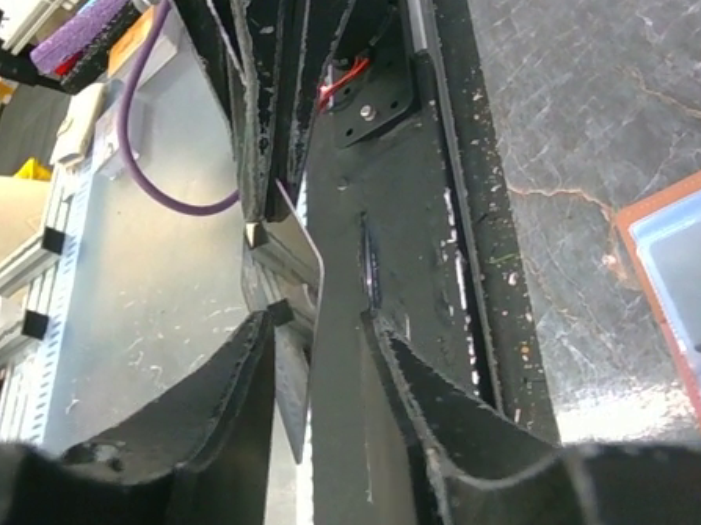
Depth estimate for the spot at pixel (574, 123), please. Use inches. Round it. Looks like 14 inches.
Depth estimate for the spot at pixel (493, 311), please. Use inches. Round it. Looks like 14 inches.
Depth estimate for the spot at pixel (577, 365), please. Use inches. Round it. Looks like 12 inches.
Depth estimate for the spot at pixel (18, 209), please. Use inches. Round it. Looks like 52 inches.
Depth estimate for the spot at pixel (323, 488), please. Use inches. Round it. Looks like 15 inches.
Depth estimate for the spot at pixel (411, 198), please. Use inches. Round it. Looks like 17 inches.
